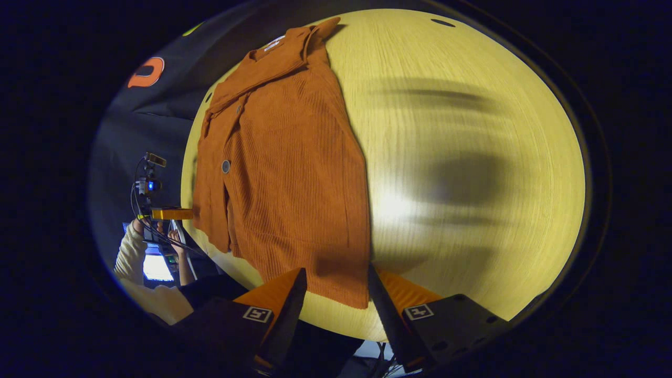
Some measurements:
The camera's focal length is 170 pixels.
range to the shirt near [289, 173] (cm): 18.2
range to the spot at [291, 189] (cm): 18.0
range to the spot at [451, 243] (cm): 11.3
